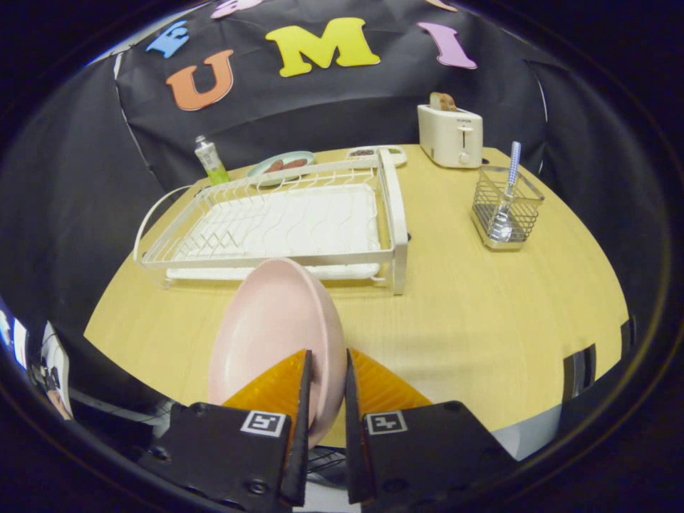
distance from camera to the surface at (152,227)? -> 54.5cm
distance from camera to the surface at (226,122)? -> 64.3cm
distance from camera to the surface at (497,384)? -> 15.1cm
distance from camera to the surface at (403,315)? -> 23.9cm
distance from camera to the surface at (328,292)? -> 27.5cm
distance from camera to the surface at (209,332)? -> 25.6cm
